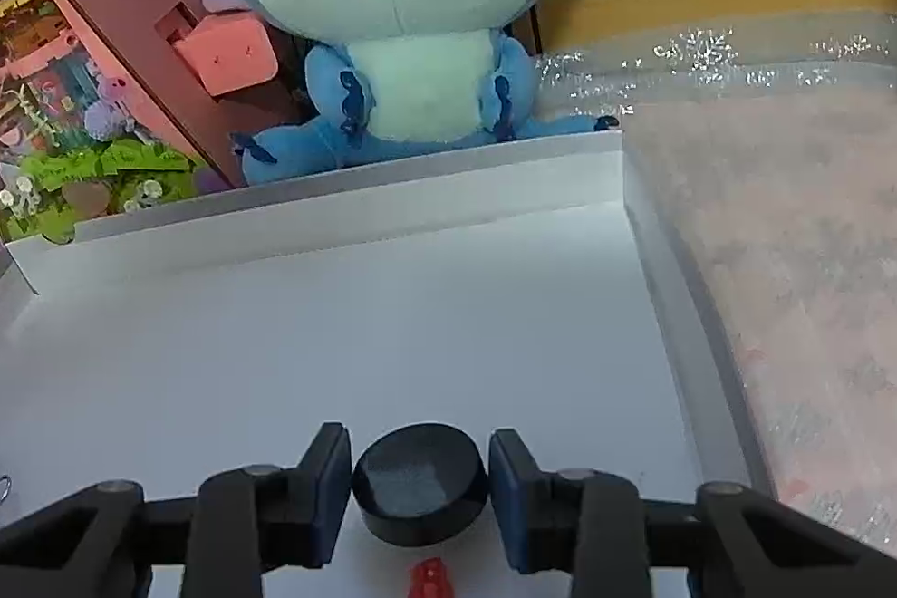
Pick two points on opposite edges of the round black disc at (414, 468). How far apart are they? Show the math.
True size ≈ 2.8 cm
Endpoints: (401, 428), (440, 543)
Size in pixels = √((440 - 401)² + (543 - 428)²) = 121 px
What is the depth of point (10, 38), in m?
0.277
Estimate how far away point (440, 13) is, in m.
0.248
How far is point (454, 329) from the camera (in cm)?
23.0
